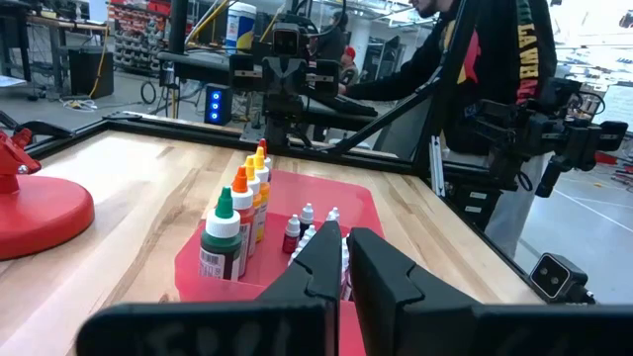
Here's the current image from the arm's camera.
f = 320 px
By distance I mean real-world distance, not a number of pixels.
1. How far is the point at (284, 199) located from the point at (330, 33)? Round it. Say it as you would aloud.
twenty-nine centimetres
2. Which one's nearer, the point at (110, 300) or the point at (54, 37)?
the point at (110, 300)
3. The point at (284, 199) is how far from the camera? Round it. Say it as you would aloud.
forty-seven centimetres
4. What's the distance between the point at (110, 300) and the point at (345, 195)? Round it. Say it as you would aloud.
thirty-one centimetres
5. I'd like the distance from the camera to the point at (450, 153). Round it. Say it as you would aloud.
seventy-seven centimetres
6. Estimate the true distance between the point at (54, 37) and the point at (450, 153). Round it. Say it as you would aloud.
four hundred nine centimetres
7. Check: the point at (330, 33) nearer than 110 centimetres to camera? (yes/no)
yes
